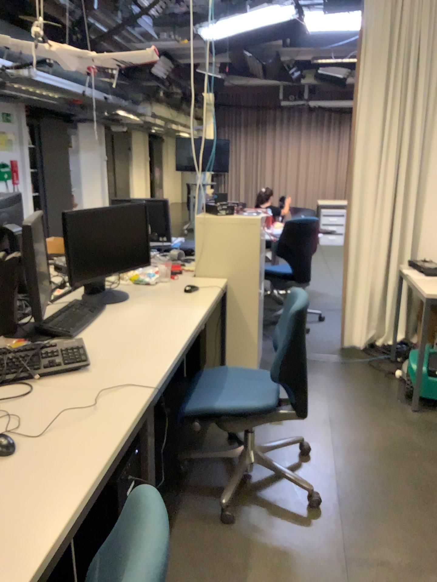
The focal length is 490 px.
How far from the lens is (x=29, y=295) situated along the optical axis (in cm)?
185

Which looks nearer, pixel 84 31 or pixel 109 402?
pixel 109 402

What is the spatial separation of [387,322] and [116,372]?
2.67 m

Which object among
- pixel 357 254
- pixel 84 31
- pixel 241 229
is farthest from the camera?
pixel 357 254

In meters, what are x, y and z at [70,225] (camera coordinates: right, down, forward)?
(-0.71, -0.30, 2.32)

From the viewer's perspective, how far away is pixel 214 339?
3.13m

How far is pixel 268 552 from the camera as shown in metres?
1.85

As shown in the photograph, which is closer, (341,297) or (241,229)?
(241,229)

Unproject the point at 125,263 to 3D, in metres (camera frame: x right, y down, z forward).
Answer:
(-0.51, -0.14, 2.64)

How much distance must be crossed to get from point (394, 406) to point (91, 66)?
2809 millimetres

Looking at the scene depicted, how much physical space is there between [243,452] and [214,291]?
889mm

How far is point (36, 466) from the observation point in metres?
1.17

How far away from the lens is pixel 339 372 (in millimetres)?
3490

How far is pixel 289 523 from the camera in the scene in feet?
6.64

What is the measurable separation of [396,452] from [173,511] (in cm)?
120

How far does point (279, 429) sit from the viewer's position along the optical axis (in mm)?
2633

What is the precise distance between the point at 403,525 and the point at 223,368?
105 cm

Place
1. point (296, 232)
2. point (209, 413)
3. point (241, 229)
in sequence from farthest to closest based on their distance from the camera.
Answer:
1. point (296, 232)
2. point (241, 229)
3. point (209, 413)

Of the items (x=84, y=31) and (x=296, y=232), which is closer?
(x=84, y=31)

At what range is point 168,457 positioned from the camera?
228 cm

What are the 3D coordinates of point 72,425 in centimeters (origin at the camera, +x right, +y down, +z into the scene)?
(-41, 38, 136)

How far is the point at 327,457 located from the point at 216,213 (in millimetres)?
1597

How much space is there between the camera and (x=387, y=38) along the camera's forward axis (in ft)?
11.0
